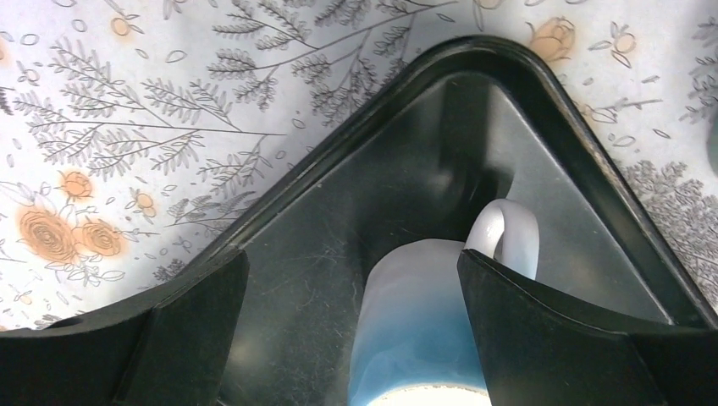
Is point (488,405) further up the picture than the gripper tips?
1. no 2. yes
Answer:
1.
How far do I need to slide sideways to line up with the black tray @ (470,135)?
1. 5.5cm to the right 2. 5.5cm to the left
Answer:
1.
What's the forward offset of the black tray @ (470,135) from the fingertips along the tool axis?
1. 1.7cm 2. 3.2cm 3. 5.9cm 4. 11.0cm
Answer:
3.
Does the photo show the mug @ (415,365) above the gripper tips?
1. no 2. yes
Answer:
1.
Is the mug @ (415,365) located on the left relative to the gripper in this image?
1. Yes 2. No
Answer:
2.
